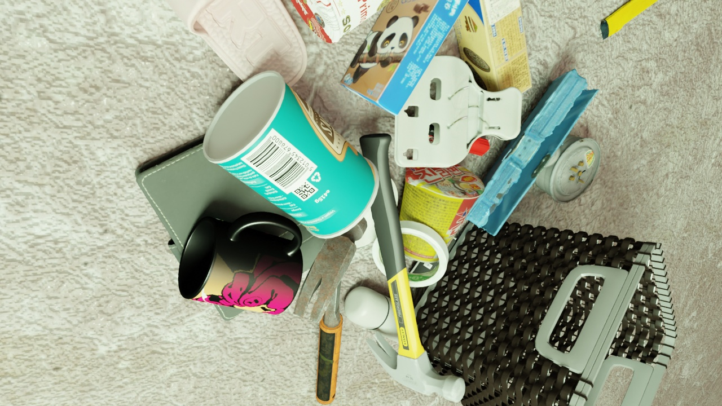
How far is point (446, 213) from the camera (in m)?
0.612
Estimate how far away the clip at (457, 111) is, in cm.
60.3
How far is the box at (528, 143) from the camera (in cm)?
69.3
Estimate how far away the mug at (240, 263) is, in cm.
52.2
